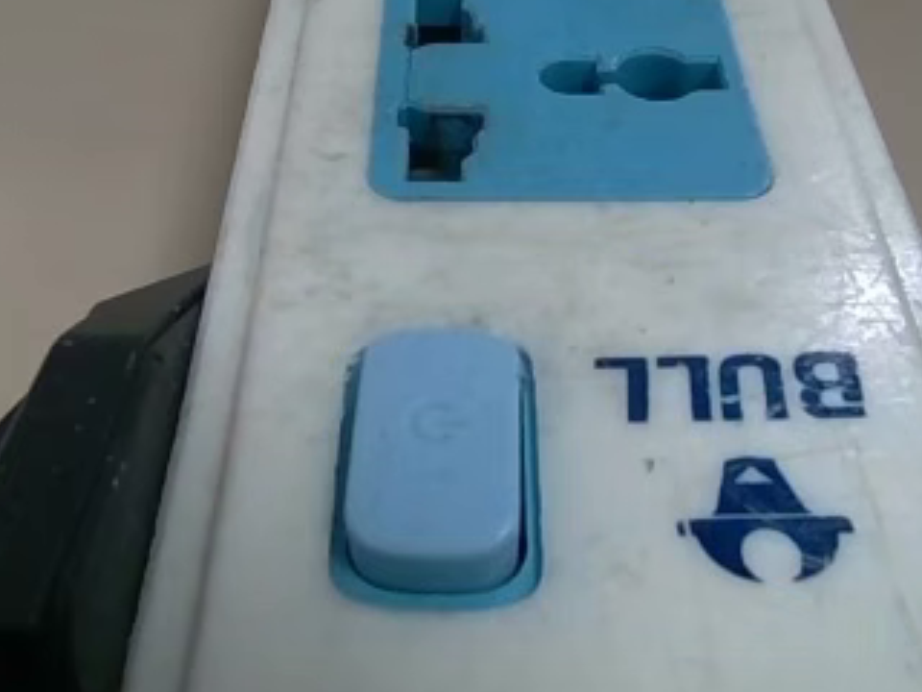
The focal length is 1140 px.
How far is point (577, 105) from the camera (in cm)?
10.0
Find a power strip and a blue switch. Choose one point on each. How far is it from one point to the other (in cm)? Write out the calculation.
Power strip: pixel (600, 531), depth ≈ 7.0 cm
Blue switch: pixel (433, 511), depth ≈ 6.8 cm
Offset in the image plane ≈ 1.0 cm
Depth offset = 7.0 - 6.8 = 0.2 cm
Total distance = √(offset in the image plane² + depth offset²) = √(1.0² + 0.2²) = 1.0 cm
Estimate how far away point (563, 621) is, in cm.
6.6
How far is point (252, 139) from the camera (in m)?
0.10
